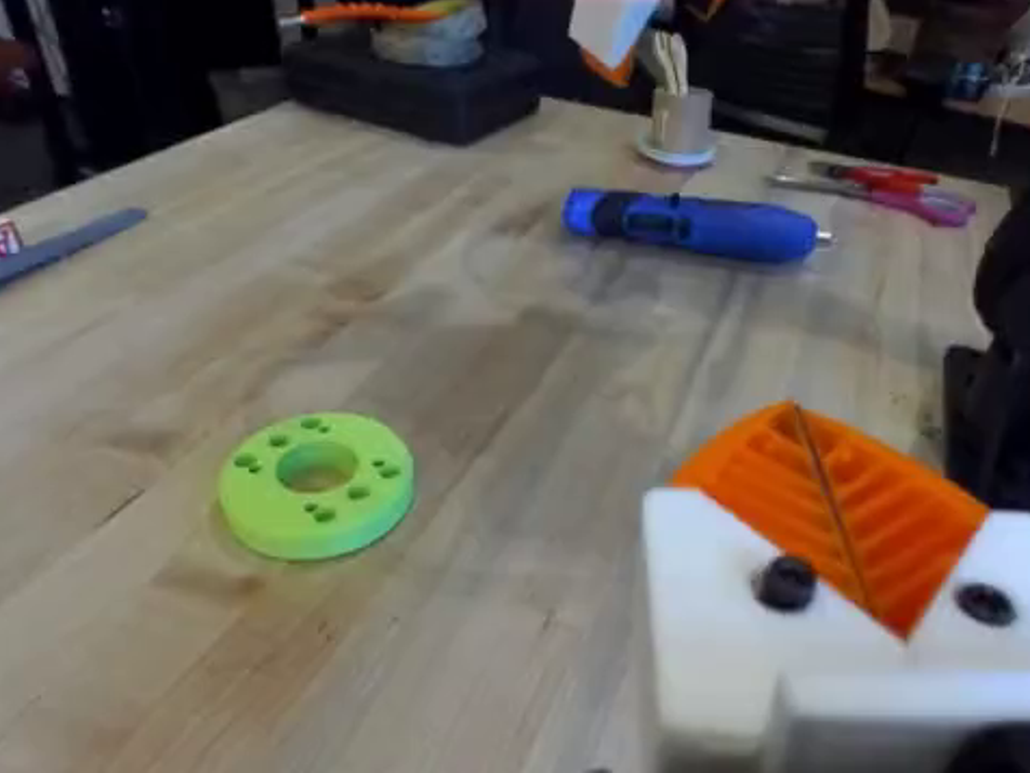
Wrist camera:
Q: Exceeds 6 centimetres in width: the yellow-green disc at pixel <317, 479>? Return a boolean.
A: True
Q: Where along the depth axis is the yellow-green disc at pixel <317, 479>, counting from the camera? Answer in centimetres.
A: The yellow-green disc at pixel <317, 479> is at a depth of 39.6 centimetres.
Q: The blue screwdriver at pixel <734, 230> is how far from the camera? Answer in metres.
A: From the lens, the blue screwdriver at pixel <734, 230> is about 0.630 metres away.
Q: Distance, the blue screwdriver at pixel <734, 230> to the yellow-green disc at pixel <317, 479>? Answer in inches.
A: From the blue screwdriver at pixel <734, 230> to the yellow-green disc at pixel <317, 479> it is 15.1 inches.
